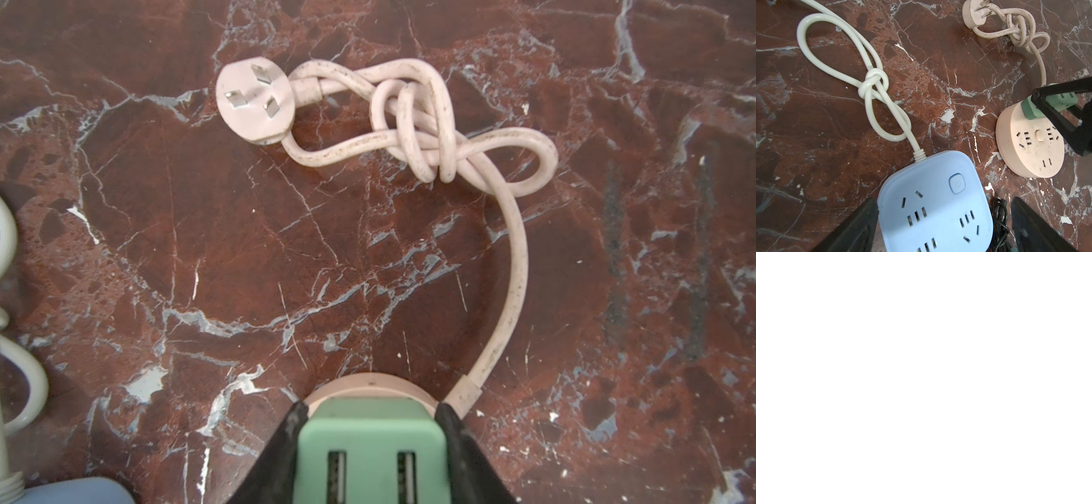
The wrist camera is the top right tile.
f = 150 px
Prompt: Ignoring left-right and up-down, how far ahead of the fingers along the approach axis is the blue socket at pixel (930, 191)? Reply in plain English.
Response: 0.035 metres forward.

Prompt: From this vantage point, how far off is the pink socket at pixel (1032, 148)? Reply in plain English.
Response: The camera is 0.201 metres from the pink socket at pixel (1032, 148).

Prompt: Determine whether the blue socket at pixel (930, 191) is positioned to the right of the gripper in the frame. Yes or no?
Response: No.

